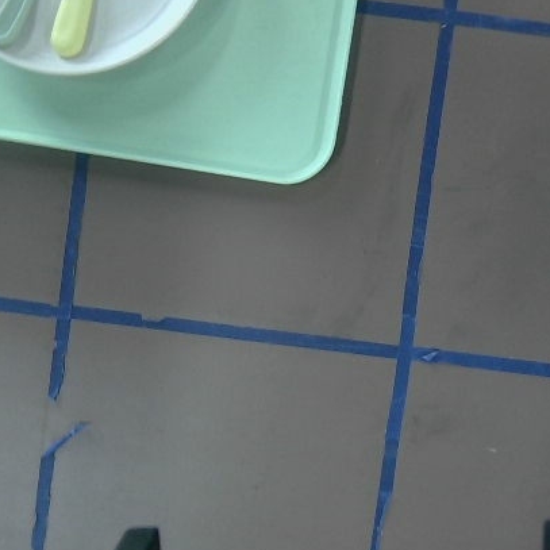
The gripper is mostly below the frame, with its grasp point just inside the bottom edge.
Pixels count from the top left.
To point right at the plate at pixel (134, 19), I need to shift 0.131 metres left and 0.232 metres up.
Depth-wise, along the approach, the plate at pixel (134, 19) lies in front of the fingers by 0.299 metres.
